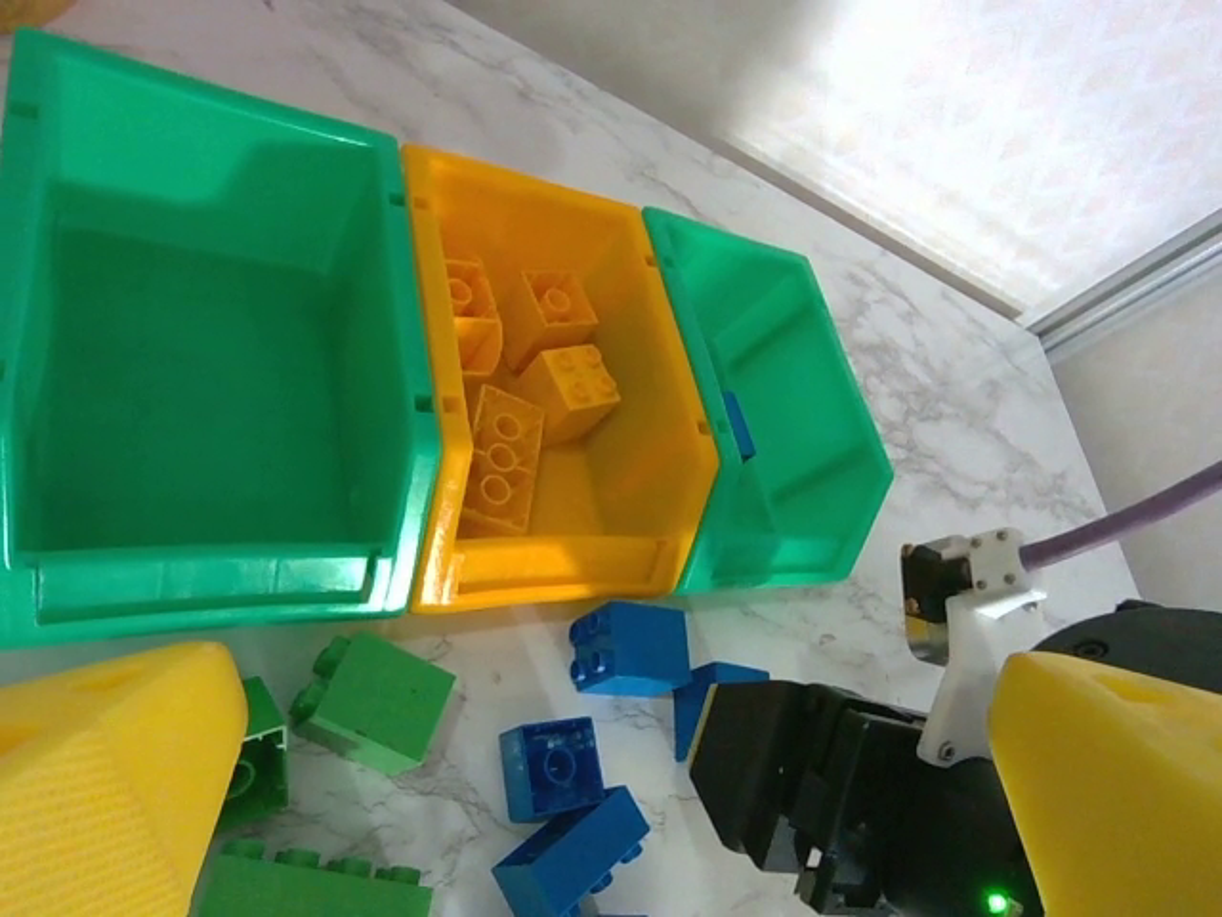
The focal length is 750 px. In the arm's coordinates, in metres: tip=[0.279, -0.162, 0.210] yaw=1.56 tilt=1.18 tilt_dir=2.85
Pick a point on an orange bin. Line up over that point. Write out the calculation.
Orange bin: at (659, 449)
Where the gripper would land: (271, 828)
Gap right in the picture ≈ 0.111 m
Gap up in the picture ≈ 0.152 m
Picture right, in the arm's axes = (cos(yaw), sin(yaw)) = (cos(1.56), sin(1.56)) = (0.011, 1.000)
Picture up, in the arm's axes = (-sin(yaw), cos(yaw)) = (-1.000, 0.011)
Move = gap right × picture right + gap up × picture up = 0.111 × (0.011, 1.000) + 0.152 × (-1.000, 0.011) = (-0.151, 0.113) m
Target = tip + move = (0.279, -0.162) + (-0.151, 0.113) = (0.128, -0.049) m
Length of the move = √((-0.151)² + 0.113²) = 0.189 m
Already lined up (within 0.02 m)? 0.189 ≥ 0.02, so no
